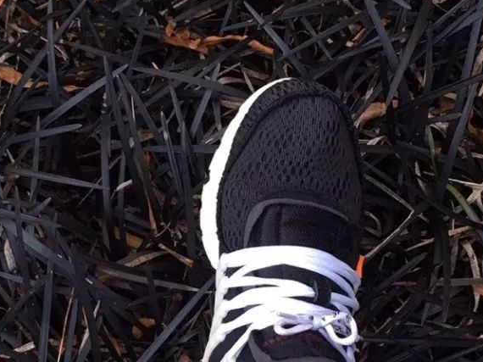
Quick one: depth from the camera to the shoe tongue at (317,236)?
Roughly 69.8 cm
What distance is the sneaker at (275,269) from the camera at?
Roughly 69.7 cm
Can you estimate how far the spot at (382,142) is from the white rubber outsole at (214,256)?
Roughly 13.5 cm
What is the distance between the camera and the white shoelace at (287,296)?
Roughly 68.4 cm
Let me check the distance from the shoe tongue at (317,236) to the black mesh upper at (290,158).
Roughly 5.5 cm
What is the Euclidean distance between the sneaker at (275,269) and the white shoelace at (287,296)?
Roughly 2.1 cm
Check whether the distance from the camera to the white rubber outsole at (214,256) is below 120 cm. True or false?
True
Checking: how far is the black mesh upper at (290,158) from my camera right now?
Roughly 70.4 cm
